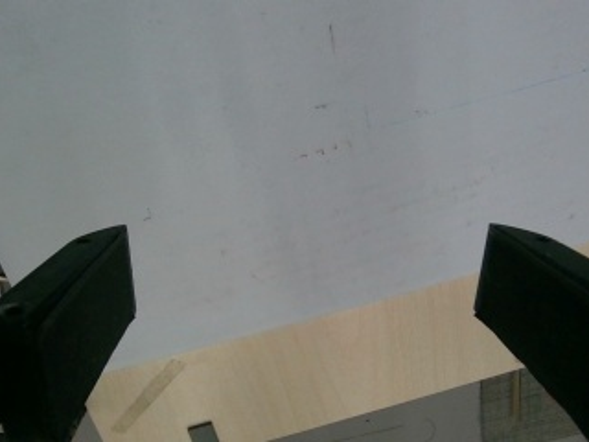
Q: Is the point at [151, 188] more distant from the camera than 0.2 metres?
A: yes
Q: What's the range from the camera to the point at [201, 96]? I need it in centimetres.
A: about 23.4 centimetres
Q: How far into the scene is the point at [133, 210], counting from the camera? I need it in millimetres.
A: about 247 millimetres
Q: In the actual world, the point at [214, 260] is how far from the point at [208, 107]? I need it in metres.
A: about 0.099 metres
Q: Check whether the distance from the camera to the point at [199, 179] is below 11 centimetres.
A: no
